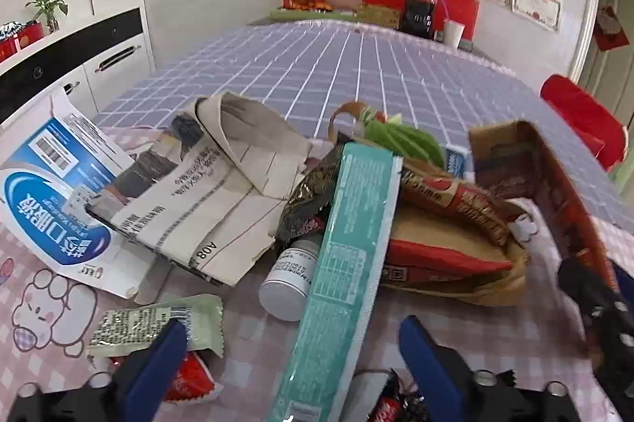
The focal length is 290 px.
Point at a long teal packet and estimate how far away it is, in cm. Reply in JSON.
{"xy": [339, 290], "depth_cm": 11.8}
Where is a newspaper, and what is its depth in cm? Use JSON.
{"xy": [207, 201], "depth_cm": 15.9}
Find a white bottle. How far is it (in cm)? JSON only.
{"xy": [287, 281], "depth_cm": 12.7}
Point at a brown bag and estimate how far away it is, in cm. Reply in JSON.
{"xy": [442, 253], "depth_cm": 12.2}
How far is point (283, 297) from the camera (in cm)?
12.7
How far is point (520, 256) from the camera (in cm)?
12.3
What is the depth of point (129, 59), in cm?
100.0
